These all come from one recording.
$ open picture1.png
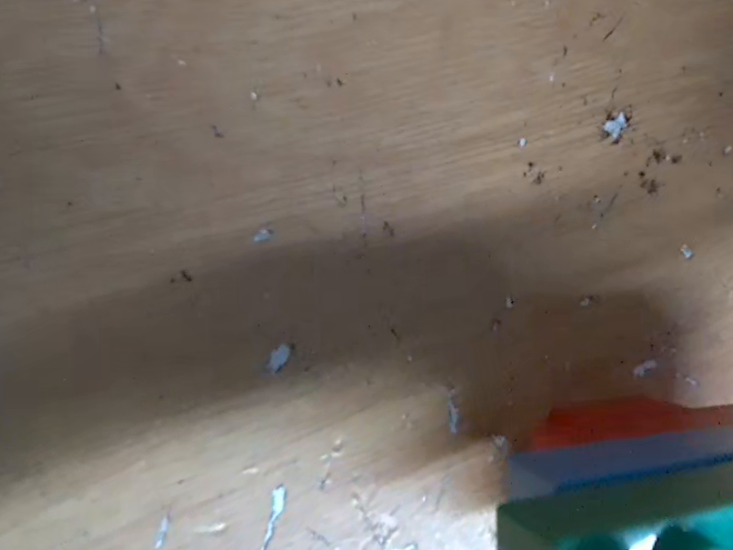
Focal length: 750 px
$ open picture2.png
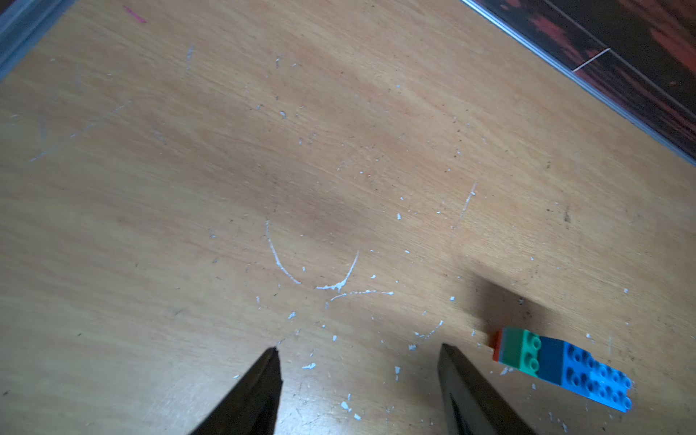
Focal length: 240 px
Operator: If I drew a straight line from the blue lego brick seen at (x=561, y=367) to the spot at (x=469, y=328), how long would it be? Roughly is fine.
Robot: Looks like 9 cm.
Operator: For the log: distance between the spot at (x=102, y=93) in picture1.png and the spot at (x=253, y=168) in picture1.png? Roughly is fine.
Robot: Straight line: 3 cm.
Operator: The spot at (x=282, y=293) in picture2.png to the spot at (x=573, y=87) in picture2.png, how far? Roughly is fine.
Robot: 58 cm
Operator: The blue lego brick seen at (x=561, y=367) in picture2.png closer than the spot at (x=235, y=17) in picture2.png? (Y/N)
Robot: Y
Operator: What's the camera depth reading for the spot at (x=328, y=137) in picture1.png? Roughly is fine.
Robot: I'd estimate 17 cm.
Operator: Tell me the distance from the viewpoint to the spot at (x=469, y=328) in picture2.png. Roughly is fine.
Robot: Approximately 28 cm.
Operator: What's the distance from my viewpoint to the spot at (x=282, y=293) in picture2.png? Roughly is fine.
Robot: Its depth is about 23 cm.
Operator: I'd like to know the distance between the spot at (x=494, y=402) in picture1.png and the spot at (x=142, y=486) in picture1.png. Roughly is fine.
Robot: Somewhere around 8 cm.
